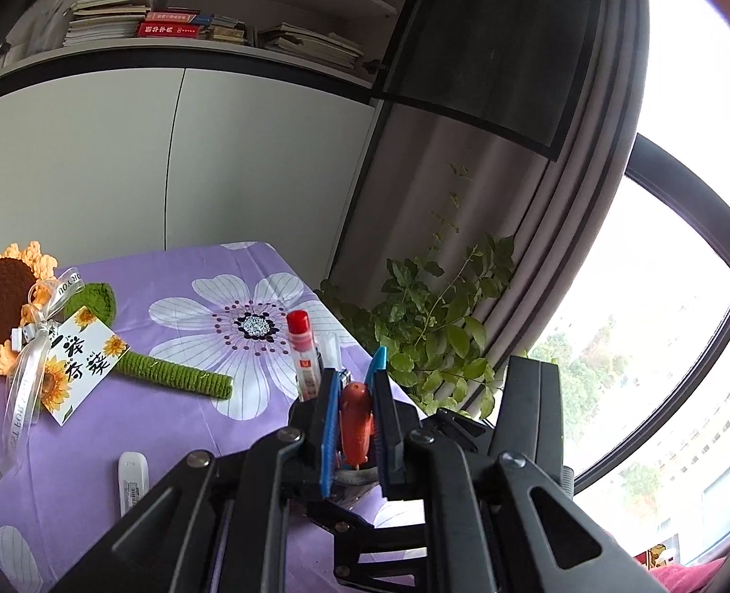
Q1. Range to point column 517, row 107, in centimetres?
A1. About 47.3 cm.

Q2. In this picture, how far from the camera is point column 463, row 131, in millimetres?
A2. About 628 mm.

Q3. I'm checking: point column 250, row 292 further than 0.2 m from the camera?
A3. Yes.

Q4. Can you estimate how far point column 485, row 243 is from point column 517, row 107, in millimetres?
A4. About 326 mm.

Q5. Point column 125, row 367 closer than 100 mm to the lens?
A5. No.

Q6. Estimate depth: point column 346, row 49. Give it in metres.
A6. About 0.632 m.

